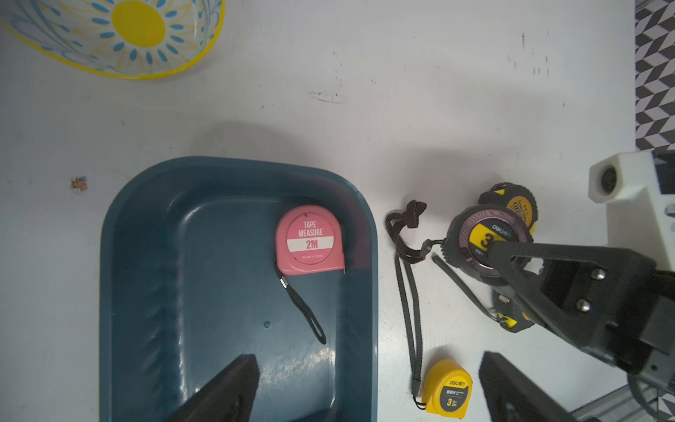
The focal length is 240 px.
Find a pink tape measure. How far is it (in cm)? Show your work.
Pixel: (308, 229)
Edges: (304, 206), (312, 273)
Span in the image = √((312 - 304)² + (273 - 206)²) = 67 px
True span ≈ 5.8 cm
Depth = focal length · true span / span in the image = 240 · 5.8 / 67 = 20.8 cm
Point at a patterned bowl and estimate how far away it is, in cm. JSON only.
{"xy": [118, 38], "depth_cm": 17.1}
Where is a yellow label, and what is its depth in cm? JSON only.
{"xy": [519, 201], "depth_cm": 29.8}
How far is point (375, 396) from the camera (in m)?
0.197
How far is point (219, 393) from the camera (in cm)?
7.1
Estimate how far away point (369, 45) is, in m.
0.271
